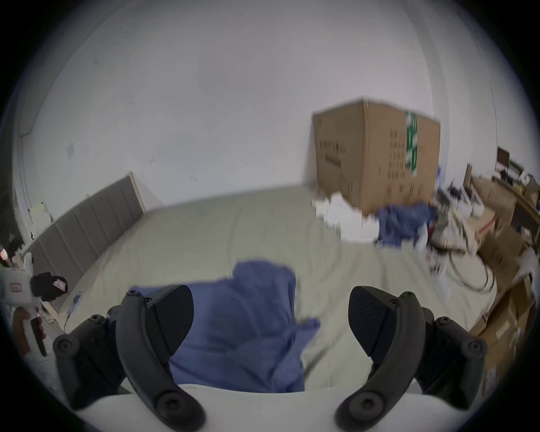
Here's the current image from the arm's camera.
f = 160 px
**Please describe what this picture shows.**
A wide-angle view shows a bed-like surface with a blue garment spread on it, a large cardboard box and other cloth items farther back, and dark gripper fingers in the foreground.

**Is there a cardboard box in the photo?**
Yes, there is.

**Which one is more distant from the lens: the shirt at 242,321 or the spot at 282,239? Answer in JSON.**
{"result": "spot at 282,239"}

**How far away does the spot at 174,238 sit from the point where this was shot (mm)? Answer in JSON.**
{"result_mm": 698}

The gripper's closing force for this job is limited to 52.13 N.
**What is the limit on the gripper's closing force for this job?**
The closing force is limited to 52.13 N.

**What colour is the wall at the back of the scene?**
White.

